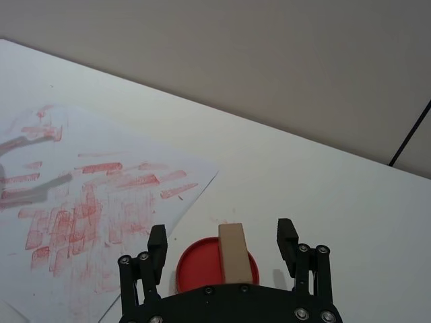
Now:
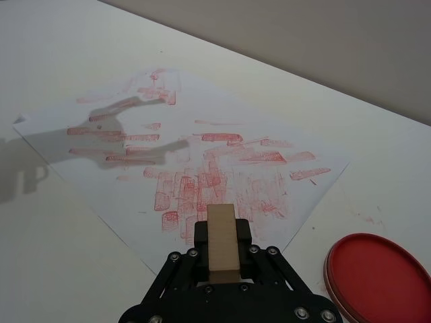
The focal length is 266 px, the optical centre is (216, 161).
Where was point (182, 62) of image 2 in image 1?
[72, 95]
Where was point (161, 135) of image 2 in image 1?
[41, 174]
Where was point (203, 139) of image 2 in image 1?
[83, 172]
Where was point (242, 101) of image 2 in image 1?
[127, 130]
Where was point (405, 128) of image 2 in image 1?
[268, 137]
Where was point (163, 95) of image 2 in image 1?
[50, 132]
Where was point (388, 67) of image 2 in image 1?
[252, 87]
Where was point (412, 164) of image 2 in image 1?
[267, 168]
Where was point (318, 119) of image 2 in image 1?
[194, 138]
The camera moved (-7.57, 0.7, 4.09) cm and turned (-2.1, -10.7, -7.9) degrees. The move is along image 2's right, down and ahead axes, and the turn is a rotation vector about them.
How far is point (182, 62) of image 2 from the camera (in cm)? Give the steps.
Match in image 1: (72, 95)
Lens distortion: small
Without the rotation = (72, 95) rotated by (2.1, 10.7, 7.9) degrees = (140, 75)
Shift in x = 140 - 182 = -42 px
Pixels from centre = 140 - 216 = -76 px
Depth = (focal length * move right - pixels from centre * move ahead) / shift = (266 * (-7.57) - (-76) * 4.09) / (-42) = (-2013.62 - (-310.84)) / (-42) = -1702.78 / (-42) = 40.5 cm
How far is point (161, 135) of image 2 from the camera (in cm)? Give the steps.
Match in image 1: (41, 174)
Lens distortion: small
Without the rotation = (41, 174) rotated by (2.1, 10.7, 7.9) degrees = (105, 145)
Shift in x = 105 - 161 = -56 px
Pixels from centre = 105 - 216 = -111 px
Depth = (focal length * move right - pixels from centre * move ahead) / shift = (266 * (-7.57) - (-111) * 4.09) / (-56) = (-2013.62 - (-453.99)) / (-56) = -1559.63 / (-56) = 27.9 cm
